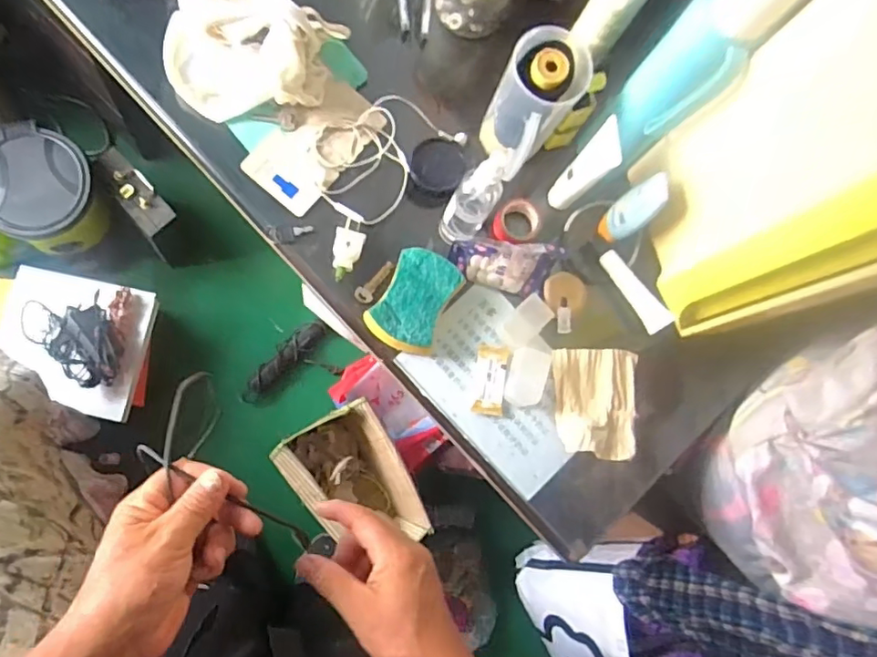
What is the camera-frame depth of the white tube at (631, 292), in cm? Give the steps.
Edges: (608, 250), (663, 330)
Physical size across the view ≈ 10.6 cm
Size in the image = sqrt((663 - 608)^2 + (330 - 250)^2) = 97 px
Focal length ≈ 560 px
Distance from the camera = focal length * physical size / size in the image = 560 * 10.6 / 97 = 61.2 cm
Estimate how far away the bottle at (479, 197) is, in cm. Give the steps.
Edges: (506, 151), (447, 243)
Physical size across the view ≈ 10.6 cm
Size in the image = sqrt((506 - 447)^2 + (243 - 151)^2) = 109 px
Distance from the camera = focal length * physical size / size in the image = 560 * 10.6 / 109 = 54.5 cm
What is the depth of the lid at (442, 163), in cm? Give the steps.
Edges: (440, 136), (440, 198)
Physical size across the view ≈ 6.8 cm
Size in the image = 198 - 136 = 62 px
Distance from the camera = focal length * physical size / size in the image = 560 * 6.8 / 62 = 61.4 cm
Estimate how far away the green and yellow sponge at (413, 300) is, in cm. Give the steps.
Edges: (443, 257), (387, 346)
Physical size across the view ≈ 11.1 cm
Size in the image = sqrt((443 - 387)^2 + (346 - 257)^2) = 105 px
Distance from the camera = focal length * physical size / size in the image = 560 * 11.1 / 105 = 59.2 cm
